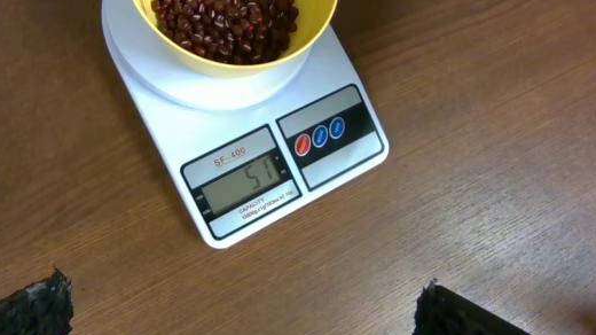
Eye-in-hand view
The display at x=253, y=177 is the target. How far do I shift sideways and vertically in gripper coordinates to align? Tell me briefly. Shift 3 mm to the right and 44 mm down.
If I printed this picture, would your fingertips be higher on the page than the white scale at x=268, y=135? No.
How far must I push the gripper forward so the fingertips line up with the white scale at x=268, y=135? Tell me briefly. Approximately 170 mm.
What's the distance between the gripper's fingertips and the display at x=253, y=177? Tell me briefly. Around 161 mm, I'd say.
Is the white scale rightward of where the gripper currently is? Yes
